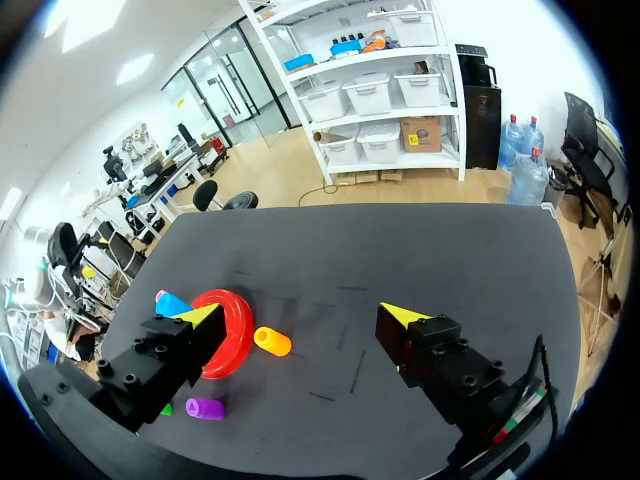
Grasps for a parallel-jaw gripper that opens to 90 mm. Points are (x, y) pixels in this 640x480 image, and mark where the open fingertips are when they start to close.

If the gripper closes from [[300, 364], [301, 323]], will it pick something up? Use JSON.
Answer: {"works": false, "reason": "misses"}

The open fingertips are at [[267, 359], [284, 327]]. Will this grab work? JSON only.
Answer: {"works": true}

